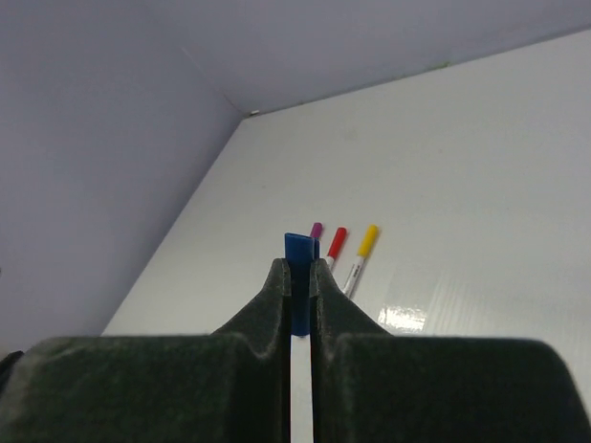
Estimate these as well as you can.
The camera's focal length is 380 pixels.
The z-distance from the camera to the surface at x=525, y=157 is 38 centimeters.
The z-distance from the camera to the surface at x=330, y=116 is 67 centimeters.
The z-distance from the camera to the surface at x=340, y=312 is 9 centimeters.
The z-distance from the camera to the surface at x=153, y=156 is 79 centimeters.
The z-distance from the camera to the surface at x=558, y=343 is 27 centimeters.
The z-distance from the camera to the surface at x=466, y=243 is 36 centimeters.
